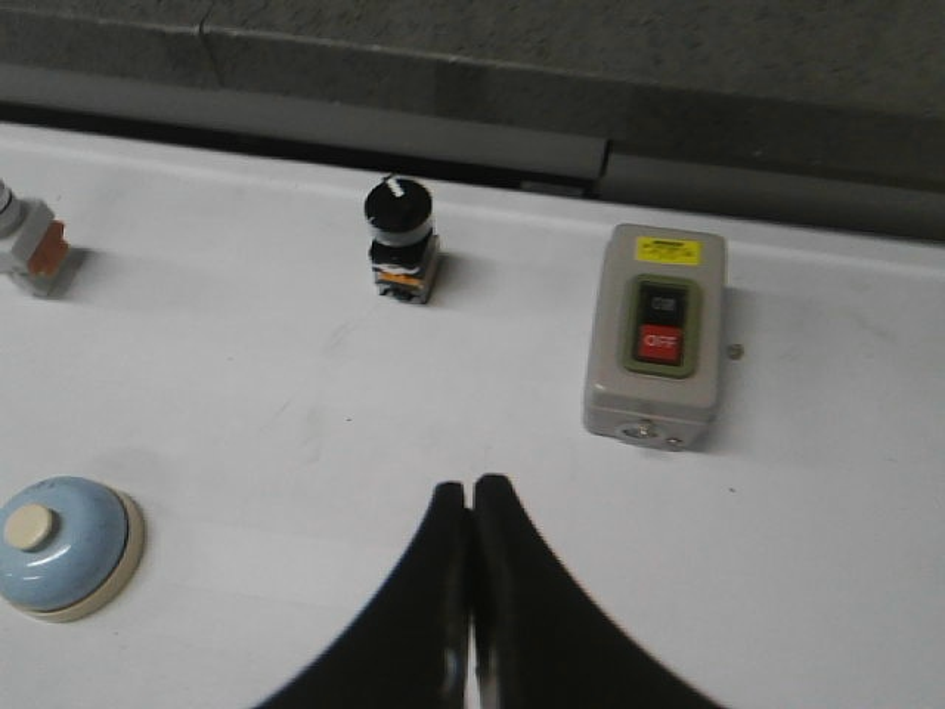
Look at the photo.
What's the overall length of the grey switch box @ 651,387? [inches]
4.3 inches

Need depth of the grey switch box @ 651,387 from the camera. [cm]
32.6 centimeters

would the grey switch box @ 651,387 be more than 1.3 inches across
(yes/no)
yes

